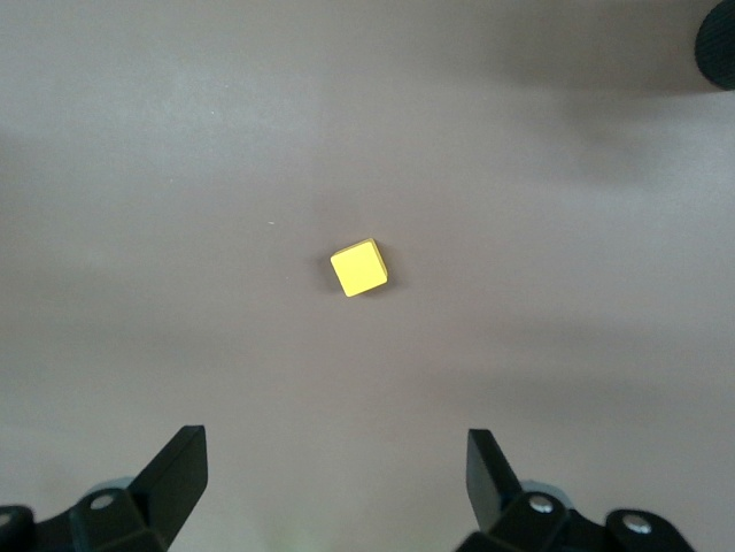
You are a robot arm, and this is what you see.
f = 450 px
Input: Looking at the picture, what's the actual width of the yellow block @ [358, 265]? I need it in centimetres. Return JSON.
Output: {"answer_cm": 5.2}
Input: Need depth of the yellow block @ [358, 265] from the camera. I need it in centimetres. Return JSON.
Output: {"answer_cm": 49.3}
